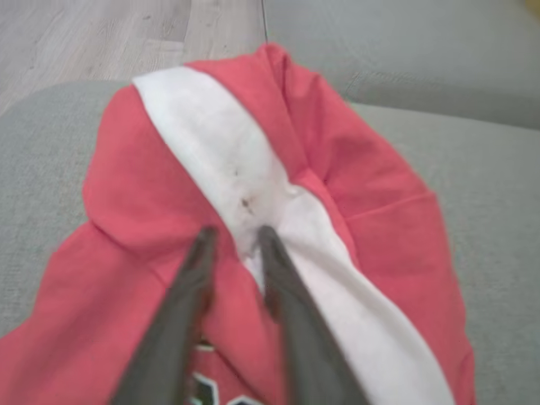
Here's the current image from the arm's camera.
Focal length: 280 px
> Distance from camera: which is greater, the point at <12, 31> or the point at <471, 152>?
That would be the point at <12, 31>.
> How far off is the point at <418, 127> from whoever took this picture?
11.2 inches.
> From the camera, how far is the point at <50, 235>?
The point at <50, 235> sits about 5.9 inches away.
> How much distance separates the camera from the point at <90, 23>?
About 34.1 inches from the camera.
> Find the distance between the point at <58, 23> and the camera.
The camera is 32.7 inches from the point at <58, 23>.
> Along the viewing direction, how far away is the point at <391, 42>?
The point at <391, 42> sits about 17.0 inches away.
> distance the point at <58, 23> and the point at <90, 23>
They're about 4.0 inches apart.
> How far is it from the point at <471, 152> over to the point at <12, 31>?
Roughly 48.2 inches.
